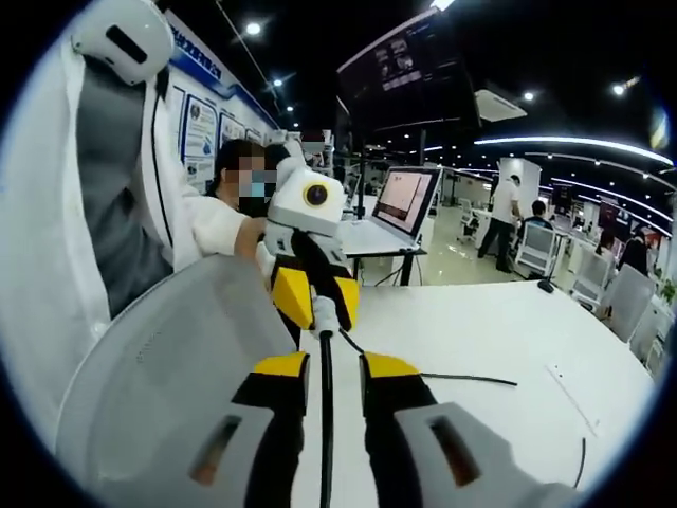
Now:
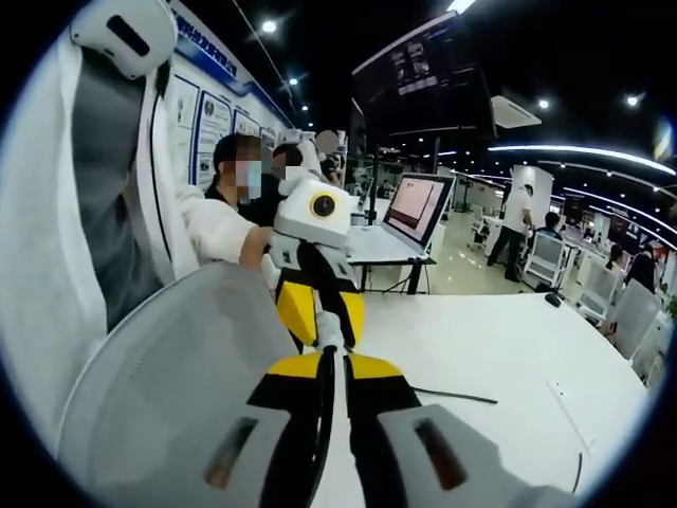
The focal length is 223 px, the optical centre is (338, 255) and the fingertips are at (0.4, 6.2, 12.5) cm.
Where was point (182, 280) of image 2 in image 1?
[179, 273]
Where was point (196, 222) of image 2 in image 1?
[192, 216]
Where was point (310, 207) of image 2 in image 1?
[303, 197]
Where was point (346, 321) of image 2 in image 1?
[341, 305]
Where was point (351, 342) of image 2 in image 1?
[347, 326]
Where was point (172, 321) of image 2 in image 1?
[170, 312]
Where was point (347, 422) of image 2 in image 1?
[362, 421]
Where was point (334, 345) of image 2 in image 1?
[330, 330]
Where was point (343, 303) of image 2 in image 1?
[338, 287]
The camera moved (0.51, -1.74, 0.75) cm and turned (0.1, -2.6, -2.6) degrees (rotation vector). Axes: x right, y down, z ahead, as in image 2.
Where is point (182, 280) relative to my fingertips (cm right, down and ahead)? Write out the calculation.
Same point in image 1: (179, 273)
Lens distortion: too large to triangulate
Depth by eye: about 21.6 cm
Right of the camera: about -18.5 cm
Down from the camera: about 3.1 cm
Offset = (right, down, depth) - fingertips = (-18.5, 3.1, 21.6) - (0.4, 6.2, 12.5) = (-18.9, -3.1, 9.1) cm
Between the fingers? no
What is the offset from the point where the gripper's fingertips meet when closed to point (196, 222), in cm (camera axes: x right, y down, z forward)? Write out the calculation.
Same point in image 1: (192, 216)
Lens distortion: too large to triangulate
Depth by eye: about 26.1 cm
Right of the camera: about -19.7 cm
Down from the camera: about -4.5 cm
Offset = (right, down, depth) - fingertips = (-19.7, -4.5, 26.1) - (0.4, 6.2, 12.5) = (-20.1, -10.7, 13.6) cm
Between the fingers? no
